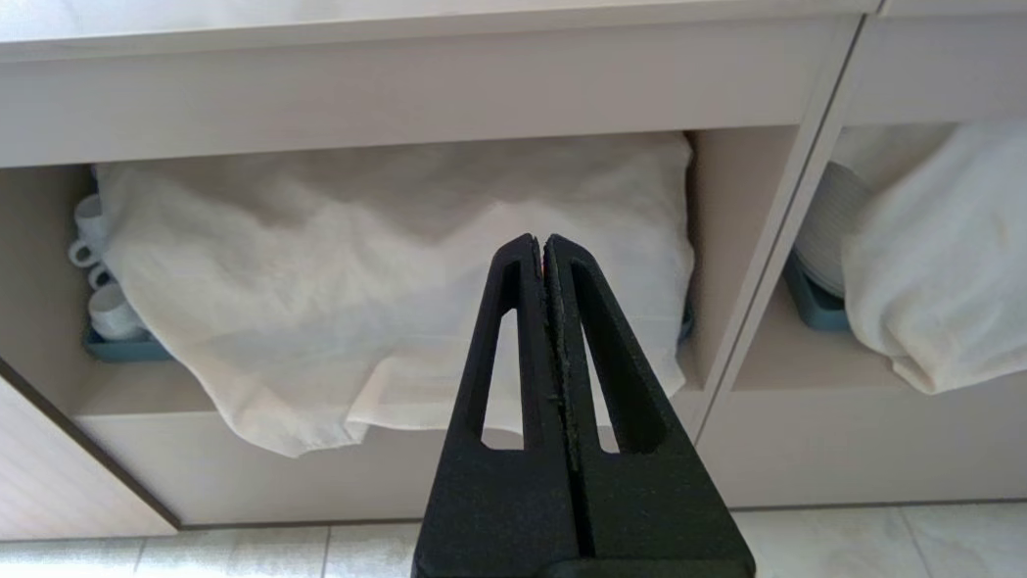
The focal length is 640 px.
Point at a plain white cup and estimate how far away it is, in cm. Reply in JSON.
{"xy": [115, 317], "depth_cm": 81.1}
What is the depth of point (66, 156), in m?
0.494
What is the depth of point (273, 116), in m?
0.466
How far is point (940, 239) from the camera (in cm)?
70.1
